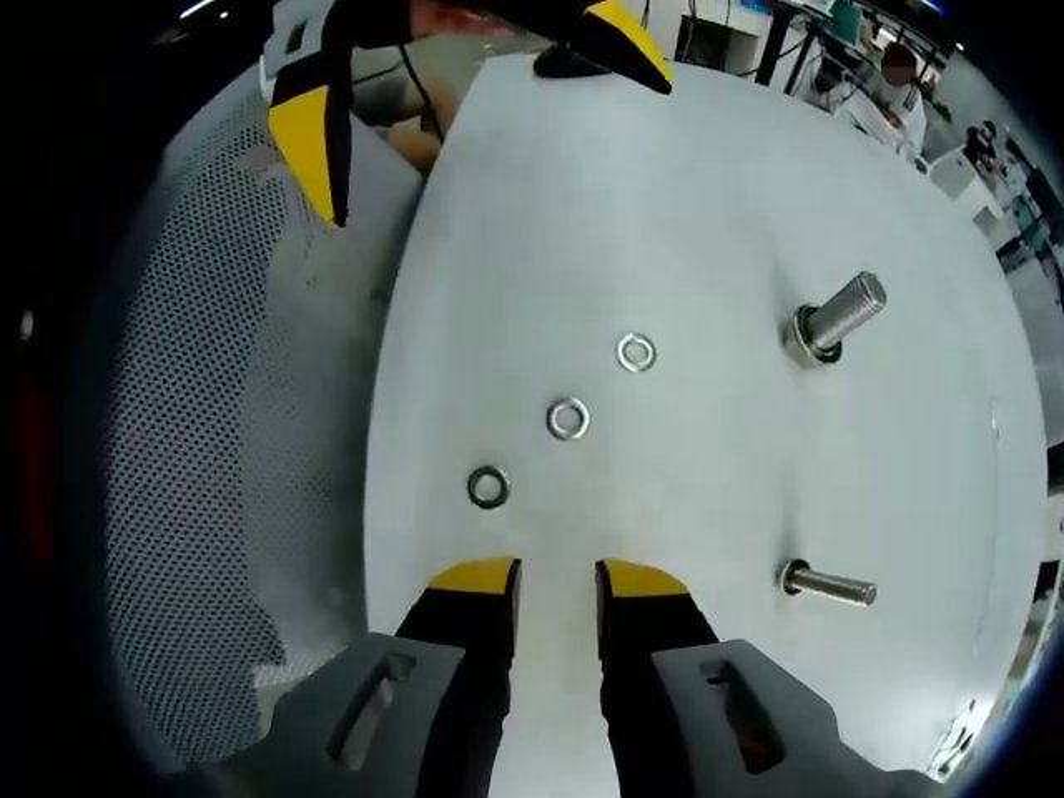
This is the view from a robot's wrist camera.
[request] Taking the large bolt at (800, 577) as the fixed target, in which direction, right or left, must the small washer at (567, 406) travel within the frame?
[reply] right
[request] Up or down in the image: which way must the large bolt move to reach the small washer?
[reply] up
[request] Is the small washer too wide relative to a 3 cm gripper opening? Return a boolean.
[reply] False
